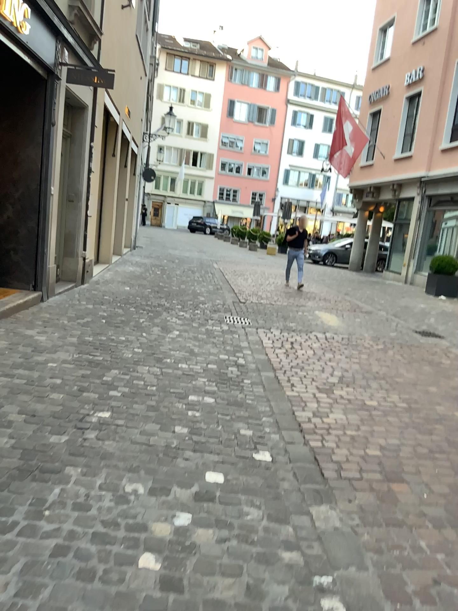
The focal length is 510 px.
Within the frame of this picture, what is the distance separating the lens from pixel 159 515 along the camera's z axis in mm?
2197

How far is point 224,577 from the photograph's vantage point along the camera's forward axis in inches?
74.3

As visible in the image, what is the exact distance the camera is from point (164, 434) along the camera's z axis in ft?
9.96

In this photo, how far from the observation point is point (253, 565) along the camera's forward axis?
1973mm

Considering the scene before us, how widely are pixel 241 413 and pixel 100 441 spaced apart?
1134 millimetres

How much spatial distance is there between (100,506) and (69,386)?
1477 millimetres

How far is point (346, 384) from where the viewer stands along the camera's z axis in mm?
4523

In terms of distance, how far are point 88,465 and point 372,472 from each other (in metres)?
1.56

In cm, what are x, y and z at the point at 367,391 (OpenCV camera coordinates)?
(119, 79, 433)

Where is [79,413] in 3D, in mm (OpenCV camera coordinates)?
(-919, 701, 3125)

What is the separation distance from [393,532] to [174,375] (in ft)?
7.48

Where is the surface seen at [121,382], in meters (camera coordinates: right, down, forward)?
(-0.80, 0.62, 3.80)

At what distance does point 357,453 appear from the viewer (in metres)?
3.12

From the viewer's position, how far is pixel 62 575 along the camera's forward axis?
1755 mm

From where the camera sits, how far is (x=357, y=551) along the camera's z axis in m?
2.13

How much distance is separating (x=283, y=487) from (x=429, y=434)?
126cm

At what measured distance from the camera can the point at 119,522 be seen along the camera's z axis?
6.89ft
